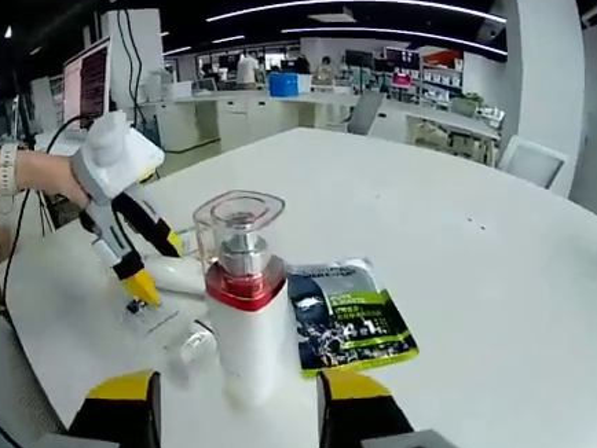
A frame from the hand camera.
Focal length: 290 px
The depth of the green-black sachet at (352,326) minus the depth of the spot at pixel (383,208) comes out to -247 millimetres.
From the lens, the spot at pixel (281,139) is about 972 millimetres away.
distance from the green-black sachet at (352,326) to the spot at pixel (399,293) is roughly 84 millimetres
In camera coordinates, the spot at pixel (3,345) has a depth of 174 millimetres.
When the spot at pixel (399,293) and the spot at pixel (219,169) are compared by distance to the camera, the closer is the spot at pixel (399,293).
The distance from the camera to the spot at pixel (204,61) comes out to 4788 millimetres.
